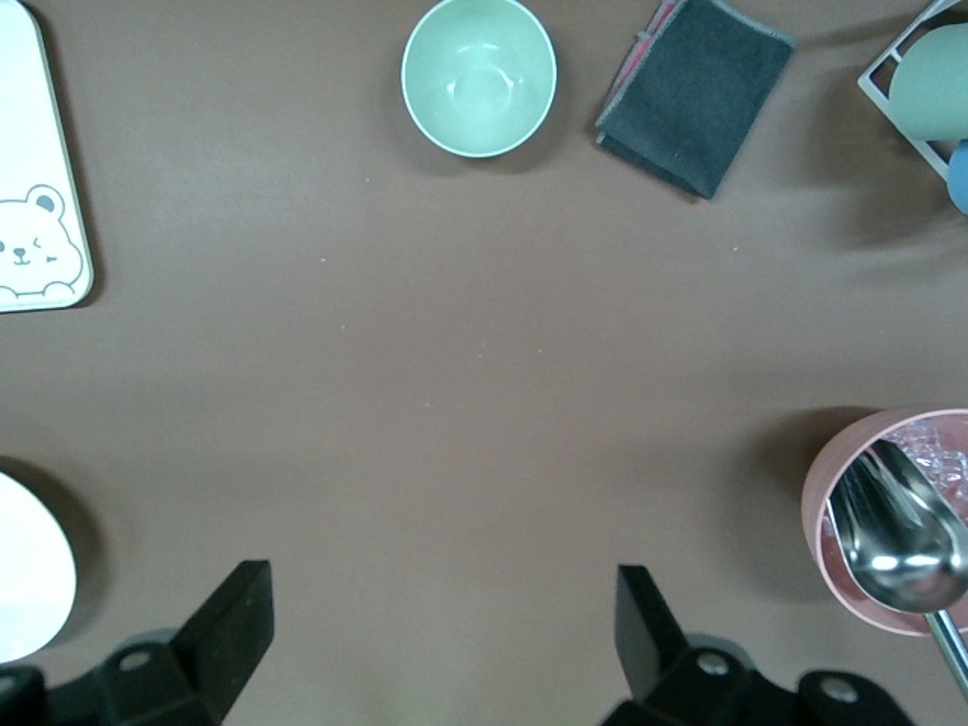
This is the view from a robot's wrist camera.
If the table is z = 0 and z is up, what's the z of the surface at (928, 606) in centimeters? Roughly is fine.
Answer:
9
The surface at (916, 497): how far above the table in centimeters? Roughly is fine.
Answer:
7
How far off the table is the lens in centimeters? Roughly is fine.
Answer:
53
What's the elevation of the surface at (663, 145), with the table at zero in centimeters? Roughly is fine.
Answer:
2
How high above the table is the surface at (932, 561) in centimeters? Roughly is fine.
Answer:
8
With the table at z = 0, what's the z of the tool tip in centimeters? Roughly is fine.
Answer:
38
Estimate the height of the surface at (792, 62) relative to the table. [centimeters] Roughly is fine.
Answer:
0
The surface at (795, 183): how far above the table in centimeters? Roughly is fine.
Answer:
0
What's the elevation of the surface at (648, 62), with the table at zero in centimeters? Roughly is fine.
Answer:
2
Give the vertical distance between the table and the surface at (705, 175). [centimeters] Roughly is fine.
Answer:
2
